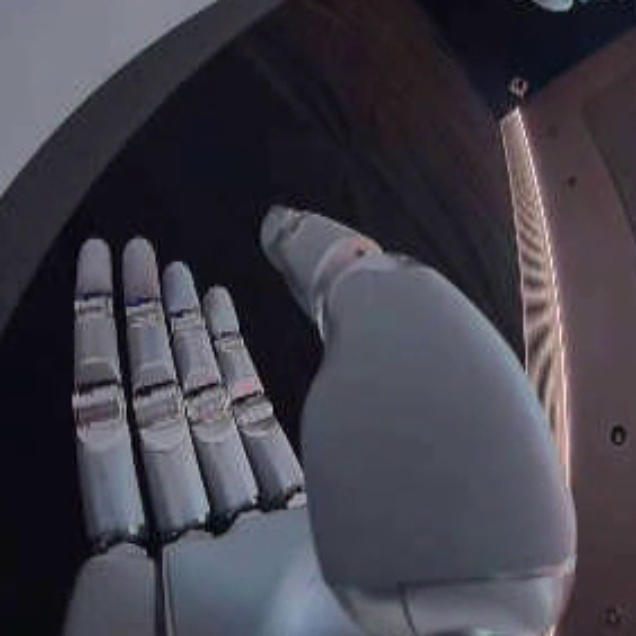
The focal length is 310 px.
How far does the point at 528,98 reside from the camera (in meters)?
2.20

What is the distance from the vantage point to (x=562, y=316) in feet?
4.73

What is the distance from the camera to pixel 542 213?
1.78 m

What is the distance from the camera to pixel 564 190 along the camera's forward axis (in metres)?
1.66

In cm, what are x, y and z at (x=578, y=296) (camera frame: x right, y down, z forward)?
(151.1, -10.9, 138.6)

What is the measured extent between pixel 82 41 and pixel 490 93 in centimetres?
327.4

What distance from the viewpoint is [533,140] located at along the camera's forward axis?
6.686 feet

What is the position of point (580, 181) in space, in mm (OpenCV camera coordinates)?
(1800, -764, 1554)

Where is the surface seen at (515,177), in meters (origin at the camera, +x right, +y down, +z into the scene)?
(1.626, -0.942, 2.112)

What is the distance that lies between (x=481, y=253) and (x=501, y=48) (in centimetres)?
186.7

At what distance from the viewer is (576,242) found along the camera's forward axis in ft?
4.89

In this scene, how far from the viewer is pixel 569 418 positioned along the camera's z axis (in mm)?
1211

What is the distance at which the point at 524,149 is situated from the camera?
6.918 feet

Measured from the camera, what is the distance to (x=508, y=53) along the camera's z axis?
78.25 inches
